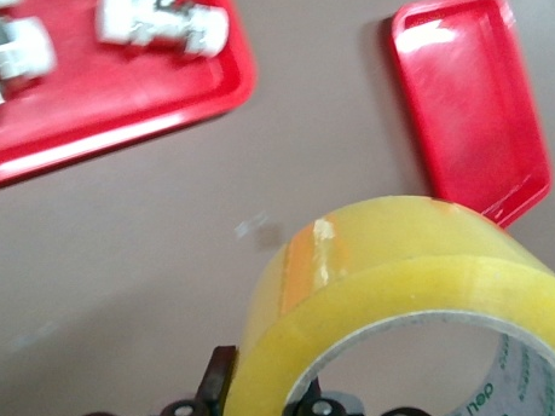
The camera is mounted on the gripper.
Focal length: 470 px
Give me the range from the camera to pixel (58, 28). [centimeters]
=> The camera is 38.9 centimeters from pixel (58, 28).
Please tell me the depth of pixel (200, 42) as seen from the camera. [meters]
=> I'd say 0.420 meters.
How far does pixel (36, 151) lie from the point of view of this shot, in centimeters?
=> Roughly 36.6 centimeters from the viewpoint.
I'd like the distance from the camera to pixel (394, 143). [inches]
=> 23.5 inches from the camera.
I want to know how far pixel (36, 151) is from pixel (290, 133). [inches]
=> 9.9 inches or so.
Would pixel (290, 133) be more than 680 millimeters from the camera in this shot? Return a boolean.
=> false
